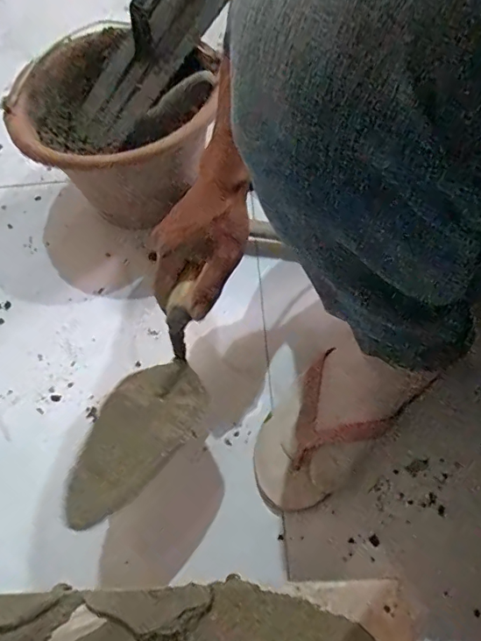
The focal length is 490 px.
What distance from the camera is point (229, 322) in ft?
1.898

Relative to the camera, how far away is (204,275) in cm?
41.1

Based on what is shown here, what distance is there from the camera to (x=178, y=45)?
61.5 cm

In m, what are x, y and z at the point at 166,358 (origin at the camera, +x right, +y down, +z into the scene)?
(-0.085, 0.044, 0.567)

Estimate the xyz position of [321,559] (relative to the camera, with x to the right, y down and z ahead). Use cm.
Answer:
(7.2, 21.5, 44.4)

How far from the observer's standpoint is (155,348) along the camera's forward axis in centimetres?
56.9

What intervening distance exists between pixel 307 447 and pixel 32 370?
32.0 cm

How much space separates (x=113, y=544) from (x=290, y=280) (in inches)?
13.49

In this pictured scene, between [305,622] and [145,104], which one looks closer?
[305,622]

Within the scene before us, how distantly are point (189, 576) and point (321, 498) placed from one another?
0.138 meters

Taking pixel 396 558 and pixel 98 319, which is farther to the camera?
pixel 98 319

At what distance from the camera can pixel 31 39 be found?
3.808 ft

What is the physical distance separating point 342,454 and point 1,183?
627mm

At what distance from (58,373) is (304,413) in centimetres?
28.2

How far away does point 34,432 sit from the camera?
1.694ft

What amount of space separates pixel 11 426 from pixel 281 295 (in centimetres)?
33.4

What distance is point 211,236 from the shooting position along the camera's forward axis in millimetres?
407

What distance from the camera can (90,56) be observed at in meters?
0.626

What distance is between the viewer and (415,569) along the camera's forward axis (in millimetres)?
444

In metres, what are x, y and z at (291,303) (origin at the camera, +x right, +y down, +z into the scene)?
(0.061, -0.021, 0.585)

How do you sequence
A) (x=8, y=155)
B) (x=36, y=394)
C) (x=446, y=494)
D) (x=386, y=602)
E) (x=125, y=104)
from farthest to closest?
(x=8, y=155)
(x=125, y=104)
(x=36, y=394)
(x=446, y=494)
(x=386, y=602)

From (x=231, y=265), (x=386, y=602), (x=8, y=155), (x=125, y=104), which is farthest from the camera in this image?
(x=8, y=155)
